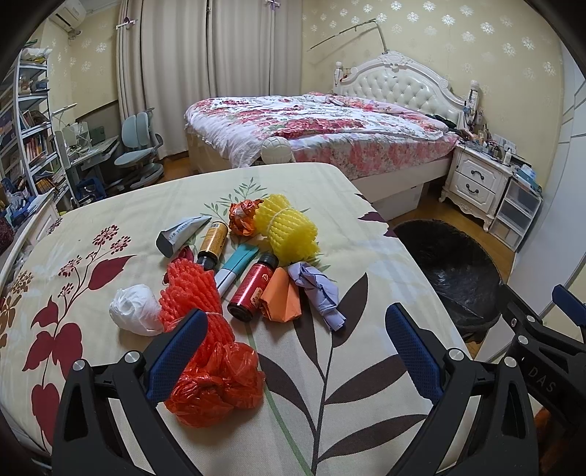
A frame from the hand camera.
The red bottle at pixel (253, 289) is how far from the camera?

0.189 m

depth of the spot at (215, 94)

2.260 m

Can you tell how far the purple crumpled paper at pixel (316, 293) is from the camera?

0.190 m

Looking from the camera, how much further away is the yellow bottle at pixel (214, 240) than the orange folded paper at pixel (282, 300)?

0.048 m

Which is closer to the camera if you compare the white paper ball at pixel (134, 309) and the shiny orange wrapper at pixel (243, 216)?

the white paper ball

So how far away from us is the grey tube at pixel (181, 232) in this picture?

0.246 m

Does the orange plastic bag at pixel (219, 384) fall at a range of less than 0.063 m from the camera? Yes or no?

no

